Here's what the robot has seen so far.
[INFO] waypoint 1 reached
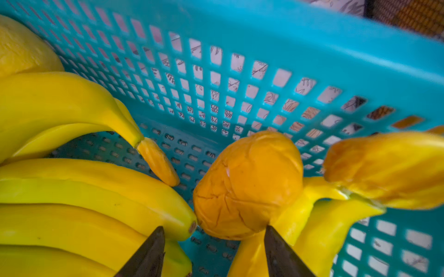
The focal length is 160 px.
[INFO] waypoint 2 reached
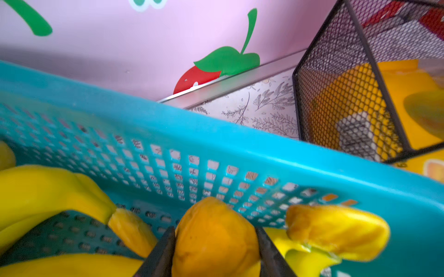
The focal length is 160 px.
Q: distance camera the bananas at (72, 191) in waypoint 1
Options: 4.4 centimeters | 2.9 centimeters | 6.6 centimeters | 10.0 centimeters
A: 10.0 centimeters
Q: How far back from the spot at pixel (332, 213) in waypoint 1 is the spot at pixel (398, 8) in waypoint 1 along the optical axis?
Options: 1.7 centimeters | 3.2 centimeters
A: 3.2 centimeters
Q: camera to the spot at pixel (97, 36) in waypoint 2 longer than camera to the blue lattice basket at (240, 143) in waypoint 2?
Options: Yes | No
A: Yes
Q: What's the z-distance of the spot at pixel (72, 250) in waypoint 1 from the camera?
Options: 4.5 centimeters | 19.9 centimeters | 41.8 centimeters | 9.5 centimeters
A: 9.5 centimeters
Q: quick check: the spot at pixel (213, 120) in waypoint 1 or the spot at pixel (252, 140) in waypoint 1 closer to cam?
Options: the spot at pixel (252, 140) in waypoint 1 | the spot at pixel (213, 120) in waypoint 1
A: the spot at pixel (252, 140) in waypoint 1
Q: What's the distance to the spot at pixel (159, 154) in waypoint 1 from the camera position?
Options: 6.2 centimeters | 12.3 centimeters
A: 12.3 centimeters
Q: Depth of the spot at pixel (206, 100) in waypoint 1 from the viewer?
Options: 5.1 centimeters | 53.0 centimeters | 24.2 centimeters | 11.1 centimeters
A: 11.1 centimeters
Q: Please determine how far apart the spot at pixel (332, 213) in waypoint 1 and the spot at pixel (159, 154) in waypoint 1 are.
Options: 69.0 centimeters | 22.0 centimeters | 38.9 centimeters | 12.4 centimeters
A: 12.4 centimeters
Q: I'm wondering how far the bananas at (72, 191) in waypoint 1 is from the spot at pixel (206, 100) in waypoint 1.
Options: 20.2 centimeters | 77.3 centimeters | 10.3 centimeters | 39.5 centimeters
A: 10.3 centimeters
